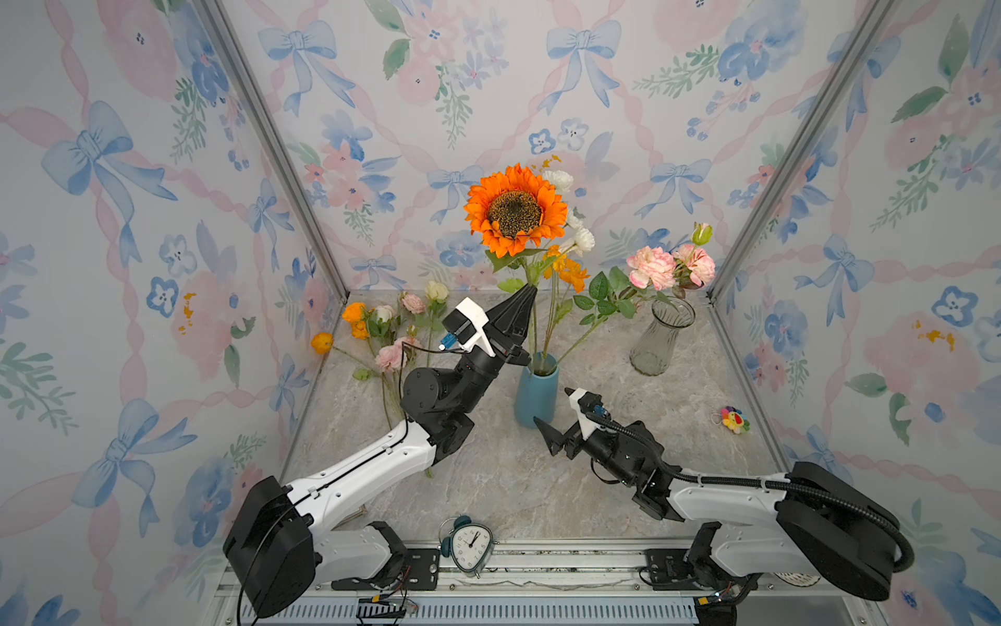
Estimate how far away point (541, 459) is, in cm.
90.0
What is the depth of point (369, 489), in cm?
46.8
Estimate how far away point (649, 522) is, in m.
0.819
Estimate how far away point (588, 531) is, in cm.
80.8
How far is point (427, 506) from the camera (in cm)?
83.9
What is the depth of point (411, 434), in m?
0.536
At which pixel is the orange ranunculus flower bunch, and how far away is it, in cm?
(353, 312), 111.8 cm
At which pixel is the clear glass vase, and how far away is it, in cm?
(650, 353), 106.5 cm
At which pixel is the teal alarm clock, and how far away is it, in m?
(470, 544), 0.753 m
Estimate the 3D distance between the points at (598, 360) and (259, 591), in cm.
86.7
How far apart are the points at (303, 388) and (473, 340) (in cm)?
78.7
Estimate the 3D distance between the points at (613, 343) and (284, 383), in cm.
87.2
